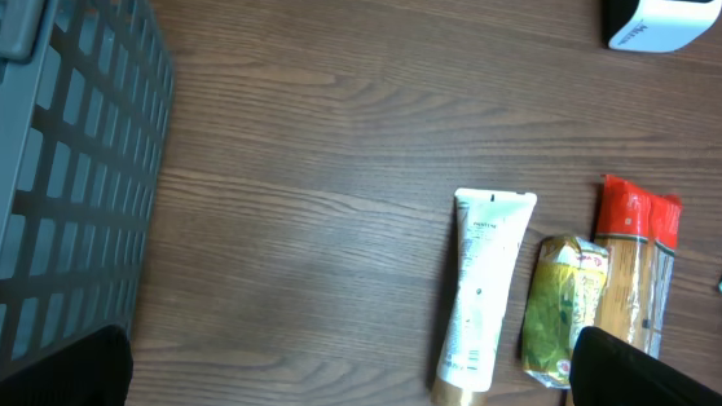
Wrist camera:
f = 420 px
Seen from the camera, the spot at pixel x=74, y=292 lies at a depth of 22.1 cm.
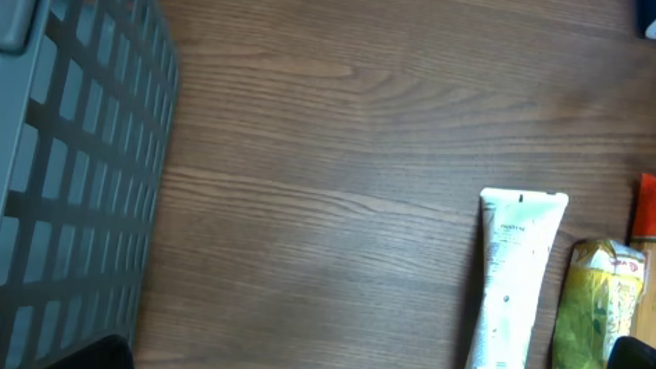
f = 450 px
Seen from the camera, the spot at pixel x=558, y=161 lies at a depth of 42.7 cm.
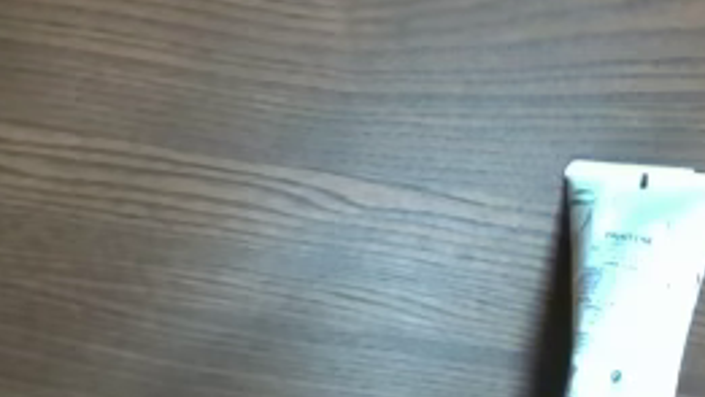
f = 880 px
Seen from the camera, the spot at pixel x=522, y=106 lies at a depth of 43.6 cm.
